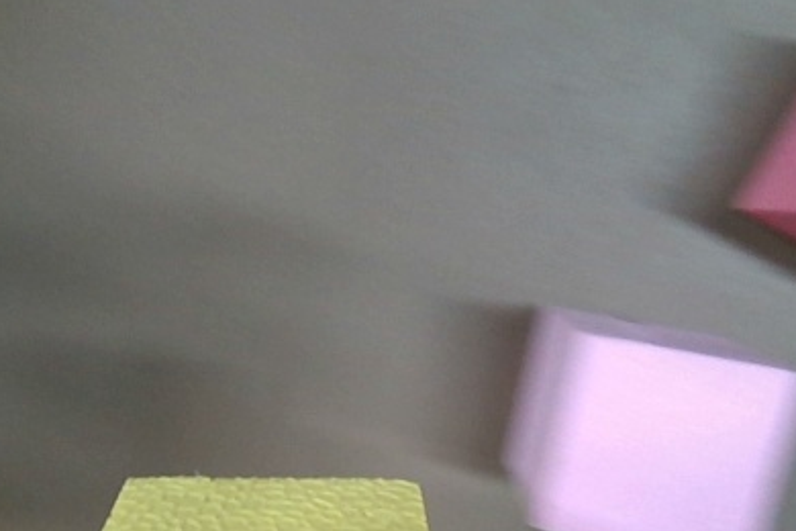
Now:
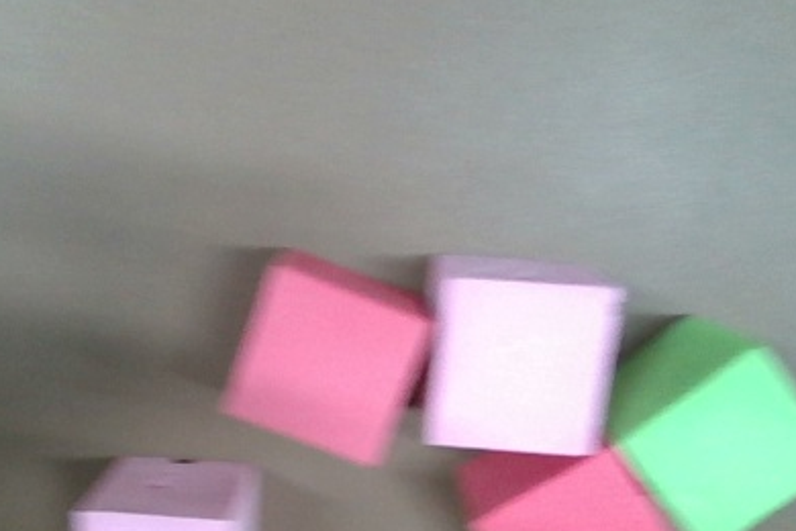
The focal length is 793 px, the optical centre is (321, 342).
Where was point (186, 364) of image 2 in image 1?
[662, 192]
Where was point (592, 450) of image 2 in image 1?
out of view
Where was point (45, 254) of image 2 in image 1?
[506, 19]
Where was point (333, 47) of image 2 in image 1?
out of view
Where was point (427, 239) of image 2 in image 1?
out of view
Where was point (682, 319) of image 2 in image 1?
out of view
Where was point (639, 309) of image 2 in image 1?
out of view
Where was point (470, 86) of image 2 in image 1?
out of view
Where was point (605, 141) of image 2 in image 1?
out of view
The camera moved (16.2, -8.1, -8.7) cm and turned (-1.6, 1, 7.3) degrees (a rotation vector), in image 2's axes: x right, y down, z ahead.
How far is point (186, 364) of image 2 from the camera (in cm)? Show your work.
In image 1: (662, 192)
Lens distortion: small
Corrected for the turn = (662, 192) rotated by (1.6, -1, -7.3) degrees = (625, 129)
Disparity in x = 625 − 186 = 439 px
Pixels from centre = 625 − 321 = 304 px
Depth = (focal length × move right − pixels from centre × move ahead) / disparity = (793 × 16.2 − 304 × (-8.7)) / 439 = (12846.6 − (-2644.8)) / 439 = 15491.4 / 439 = 35.3 cm
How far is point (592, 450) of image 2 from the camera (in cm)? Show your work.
In image 1: out of view, so can't triangulate
Depth ≈ 29.0 cm
